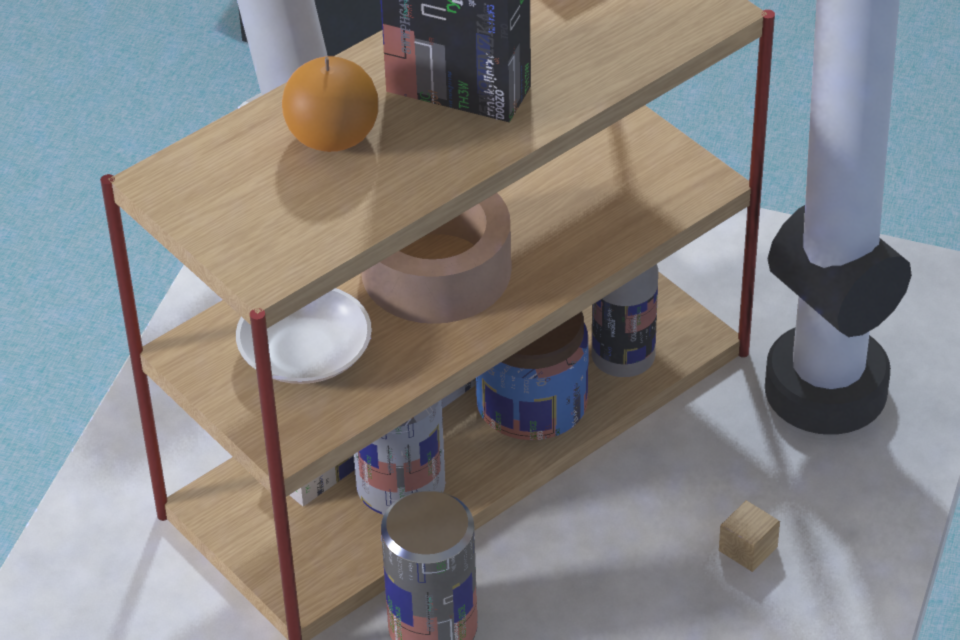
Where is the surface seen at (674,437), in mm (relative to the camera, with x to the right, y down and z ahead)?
(153, 93, 2067)

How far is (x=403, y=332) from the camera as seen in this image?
1896 mm

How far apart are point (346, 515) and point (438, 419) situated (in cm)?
11.8

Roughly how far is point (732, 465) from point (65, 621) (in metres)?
0.53

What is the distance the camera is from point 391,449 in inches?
75.98

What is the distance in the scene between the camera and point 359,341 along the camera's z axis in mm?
1874

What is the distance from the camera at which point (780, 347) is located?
6.840 ft

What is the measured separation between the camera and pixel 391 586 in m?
1.87

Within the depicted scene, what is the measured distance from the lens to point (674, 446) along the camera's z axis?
2.06 meters

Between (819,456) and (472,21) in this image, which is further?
(819,456)

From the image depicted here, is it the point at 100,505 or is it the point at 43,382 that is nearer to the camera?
the point at 100,505

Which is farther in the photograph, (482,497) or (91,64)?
(91,64)

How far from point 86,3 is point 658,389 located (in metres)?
1.84

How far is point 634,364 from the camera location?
2.08 m

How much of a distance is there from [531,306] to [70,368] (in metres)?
1.41

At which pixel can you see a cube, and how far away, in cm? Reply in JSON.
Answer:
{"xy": [749, 536], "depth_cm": 195.4}

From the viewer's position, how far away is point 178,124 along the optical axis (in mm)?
3526

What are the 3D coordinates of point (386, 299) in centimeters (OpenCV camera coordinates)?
(-6.8, -1.5, 190.2)
